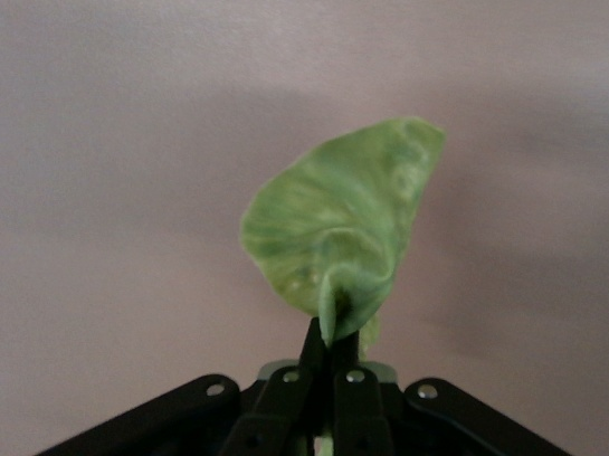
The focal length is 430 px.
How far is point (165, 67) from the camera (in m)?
0.243
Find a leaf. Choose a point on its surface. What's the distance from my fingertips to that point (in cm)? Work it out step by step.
Where the fingertips would meet: pixel (333, 356), depth ≈ 16.4 cm
Leaf: pixel (341, 215), depth ≈ 13.8 cm
Ahead = object depth − fingertip depth = 13.8 − 16.4 = -2.6 cm
Right of the fingertips ≈ 0.4 cm
Down from the fingertips ≈ -5.5 cm
Straight-line distance = √(ahead² + right² + down²) = √((-2.6)² + 0.4² + (-5.5)²) = 6.1 cm
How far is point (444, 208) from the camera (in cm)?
24.4
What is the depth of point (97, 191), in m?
0.268
